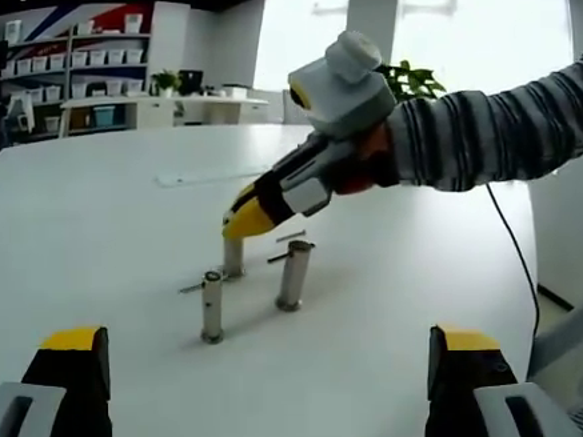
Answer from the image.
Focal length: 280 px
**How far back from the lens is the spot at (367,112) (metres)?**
about 0.20 m

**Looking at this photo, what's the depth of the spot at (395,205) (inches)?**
about 22 in

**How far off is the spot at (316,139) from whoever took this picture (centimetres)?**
about 25 cm

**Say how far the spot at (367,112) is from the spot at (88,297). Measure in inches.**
about 11 in

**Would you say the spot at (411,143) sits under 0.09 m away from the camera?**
nope

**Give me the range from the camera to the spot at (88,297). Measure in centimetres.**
about 20 cm

